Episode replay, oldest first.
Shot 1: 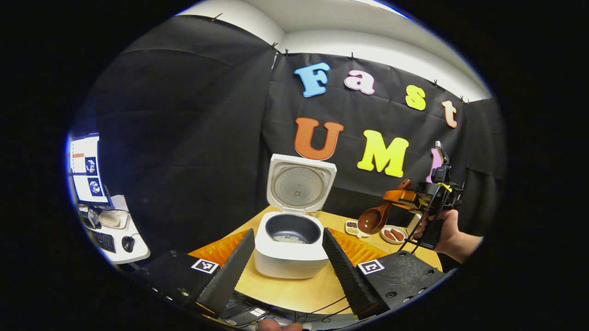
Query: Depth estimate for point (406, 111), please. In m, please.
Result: The depth is 0.680 metres.
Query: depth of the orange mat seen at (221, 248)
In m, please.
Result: Close to 0.093 metres.
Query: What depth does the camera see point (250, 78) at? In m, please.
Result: It's roughly 0.755 metres from the lens.
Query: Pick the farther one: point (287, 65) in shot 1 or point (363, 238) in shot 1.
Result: Point (287, 65) in shot 1 is the farther one.
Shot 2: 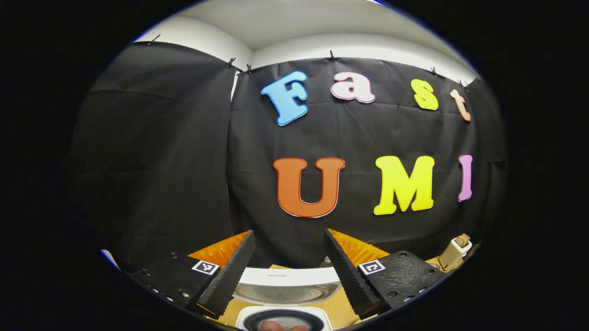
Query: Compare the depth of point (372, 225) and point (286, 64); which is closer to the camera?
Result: Point (372, 225) is closer.
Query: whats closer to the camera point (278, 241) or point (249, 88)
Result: I'd say point (278, 241).
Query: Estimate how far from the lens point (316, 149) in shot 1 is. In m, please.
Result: The depth is 0.906 metres.
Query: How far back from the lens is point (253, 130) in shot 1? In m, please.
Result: Maybe 0.905 metres.
